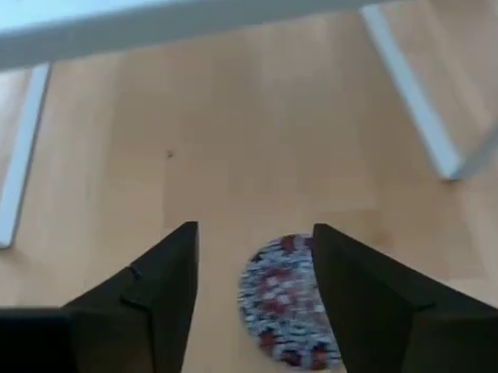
I want to point straight at the purple holder at (287, 299). In my camera view, up or down?
=> down
The purple holder at (287, 299), relative to the gripper: left side or right side?
=> right
Work out how far the purple holder at (287, 299) is from the camera's viewpoint. Use centimetres. Digits only.
=> 15.8
